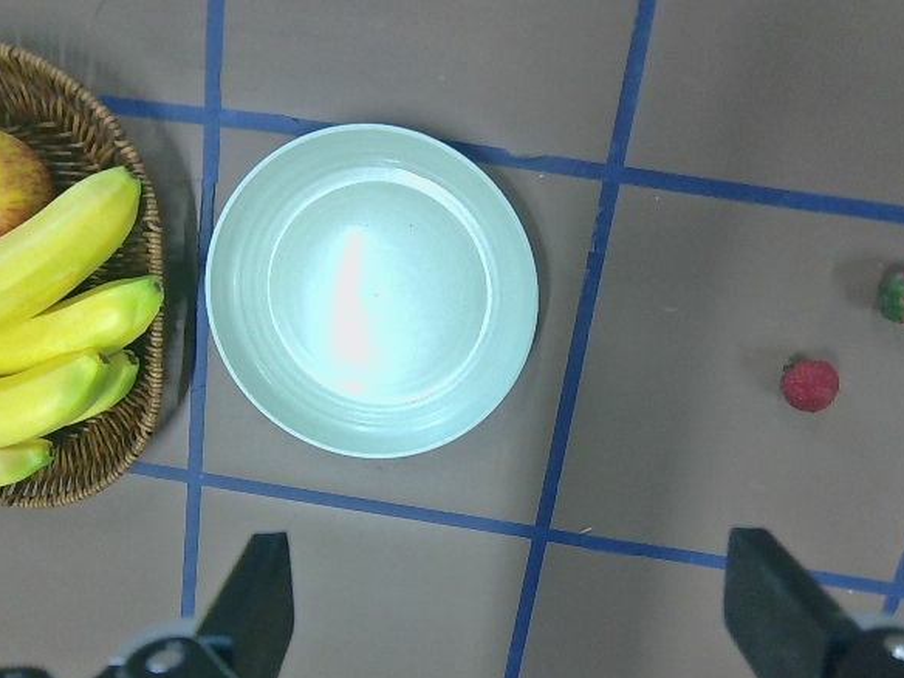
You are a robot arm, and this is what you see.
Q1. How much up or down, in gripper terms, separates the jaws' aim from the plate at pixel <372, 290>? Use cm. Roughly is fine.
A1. 3cm up

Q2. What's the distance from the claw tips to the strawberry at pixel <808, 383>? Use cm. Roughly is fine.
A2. 33cm

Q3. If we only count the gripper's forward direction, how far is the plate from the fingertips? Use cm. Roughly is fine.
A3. 29cm

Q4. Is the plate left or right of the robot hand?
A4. left

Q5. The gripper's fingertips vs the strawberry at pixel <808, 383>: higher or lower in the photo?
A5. lower

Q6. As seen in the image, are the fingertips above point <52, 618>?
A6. yes

